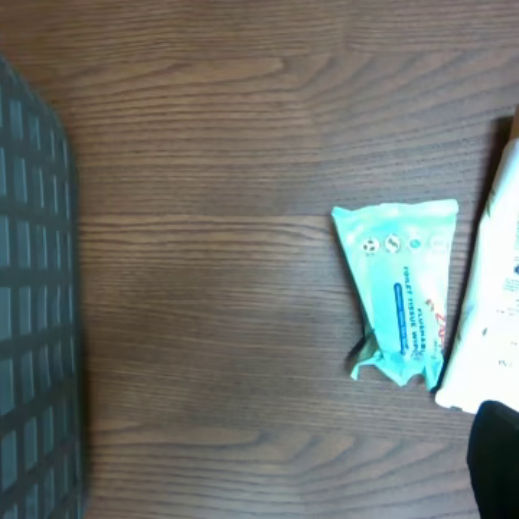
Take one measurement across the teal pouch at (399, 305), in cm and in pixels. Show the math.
True size ≈ 12.3 cm
Edge pixels: (394, 203), (404, 384)
Apparent size = √((404 − 394)² + (384 − 203)²) = 181 px
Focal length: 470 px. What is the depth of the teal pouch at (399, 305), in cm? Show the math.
Distance from the camera = focal length × true size / apparent size = 470 × 12.3 / 181 = 31.9 cm
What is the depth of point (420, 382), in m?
0.337
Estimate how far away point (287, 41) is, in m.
0.359
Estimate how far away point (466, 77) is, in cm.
33.9
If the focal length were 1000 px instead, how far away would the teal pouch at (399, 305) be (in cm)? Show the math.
Distance from the camera = focal length × true size / apparent size = 1000 × 12.3 / 181 = 68.0 cm
